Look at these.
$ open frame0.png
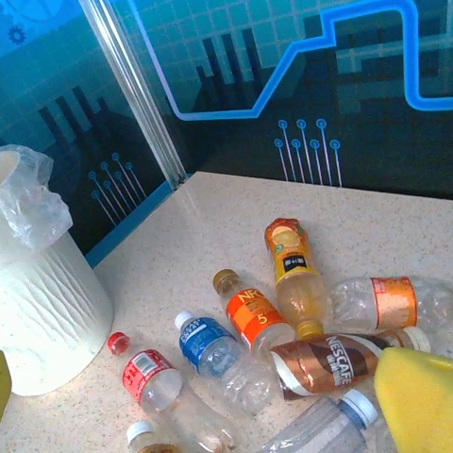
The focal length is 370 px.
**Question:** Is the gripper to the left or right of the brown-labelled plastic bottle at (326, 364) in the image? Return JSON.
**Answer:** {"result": "left"}

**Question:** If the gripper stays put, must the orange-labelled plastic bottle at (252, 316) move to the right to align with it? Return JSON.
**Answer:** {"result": false}

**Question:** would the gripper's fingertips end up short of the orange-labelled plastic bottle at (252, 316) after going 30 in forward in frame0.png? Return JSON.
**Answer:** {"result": false}

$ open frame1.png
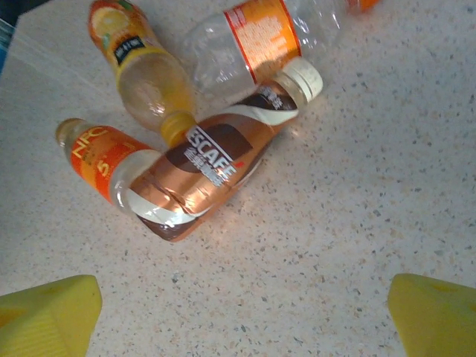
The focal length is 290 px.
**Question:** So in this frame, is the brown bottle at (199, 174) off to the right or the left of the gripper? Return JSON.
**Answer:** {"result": "left"}

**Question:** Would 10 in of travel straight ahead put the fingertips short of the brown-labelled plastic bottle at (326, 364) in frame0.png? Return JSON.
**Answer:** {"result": false}

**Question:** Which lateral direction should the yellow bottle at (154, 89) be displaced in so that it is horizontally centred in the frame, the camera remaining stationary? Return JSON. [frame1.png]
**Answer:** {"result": "right"}

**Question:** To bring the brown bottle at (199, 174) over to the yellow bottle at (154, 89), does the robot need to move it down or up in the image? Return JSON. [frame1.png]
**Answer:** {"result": "up"}

